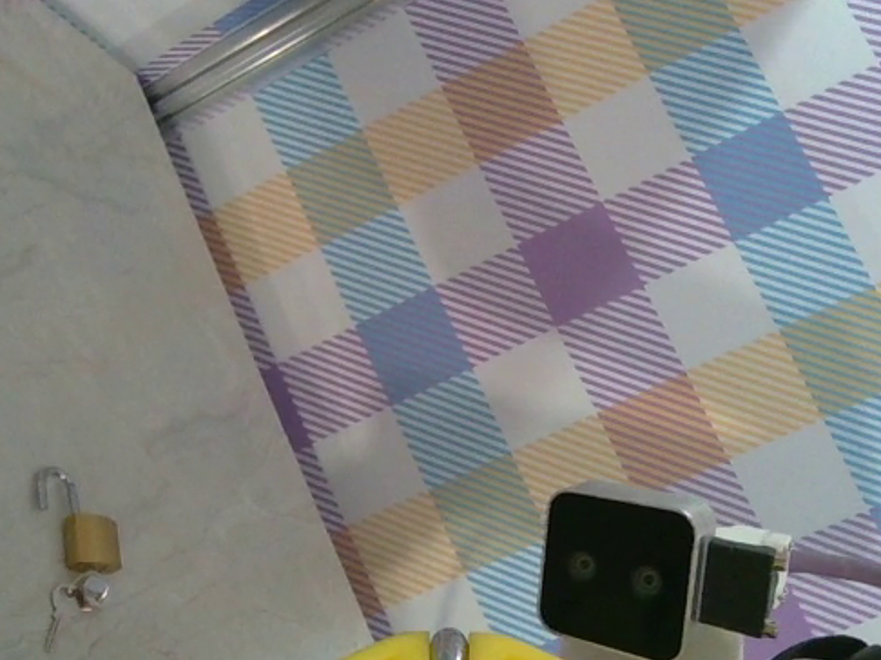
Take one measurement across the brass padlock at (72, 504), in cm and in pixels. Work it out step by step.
Physical size ~ 5.6 cm
Edge pixels: (54, 466), (104, 572)
Size in pixels = sqrt((104 - 54)**2 + (572 - 466)**2) = 117 px
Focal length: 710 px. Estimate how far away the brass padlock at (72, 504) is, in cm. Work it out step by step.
Depth = focal length * physical size / size in pixels = 710 * 5.6 / 117 = 34.0 cm
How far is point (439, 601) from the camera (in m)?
0.683
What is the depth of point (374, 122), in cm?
70.6
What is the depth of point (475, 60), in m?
0.689
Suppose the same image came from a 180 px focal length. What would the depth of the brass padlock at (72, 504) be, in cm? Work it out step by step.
Depth = focal length * physical size / size in pixels = 180 * 5.6 / 117 = 8.6 cm
